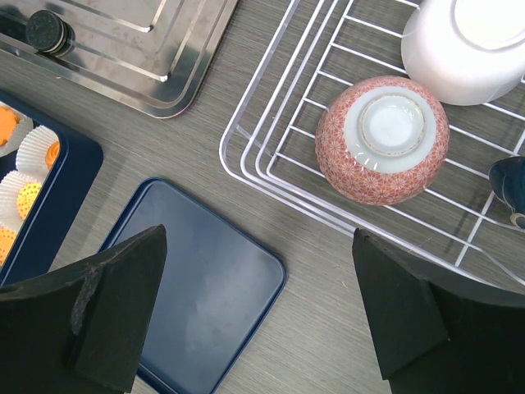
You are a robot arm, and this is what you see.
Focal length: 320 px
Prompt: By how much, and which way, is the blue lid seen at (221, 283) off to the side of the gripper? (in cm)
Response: left: 4.1

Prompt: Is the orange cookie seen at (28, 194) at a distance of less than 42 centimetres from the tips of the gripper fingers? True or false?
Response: true

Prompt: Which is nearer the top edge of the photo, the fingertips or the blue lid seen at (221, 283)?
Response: the fingertips

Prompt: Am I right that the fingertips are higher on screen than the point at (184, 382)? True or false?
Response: true

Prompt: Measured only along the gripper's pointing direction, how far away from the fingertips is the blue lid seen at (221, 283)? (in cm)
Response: 6.2

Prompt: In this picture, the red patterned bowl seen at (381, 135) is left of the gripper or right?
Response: right

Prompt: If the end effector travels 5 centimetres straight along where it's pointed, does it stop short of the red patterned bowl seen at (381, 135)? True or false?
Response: true

